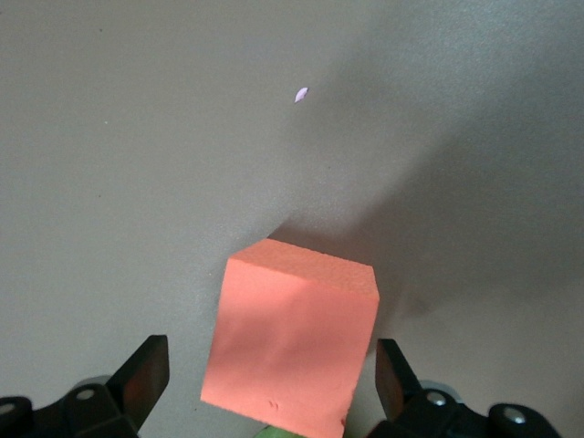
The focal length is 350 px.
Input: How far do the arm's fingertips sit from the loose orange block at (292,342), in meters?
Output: 0.034 meters.
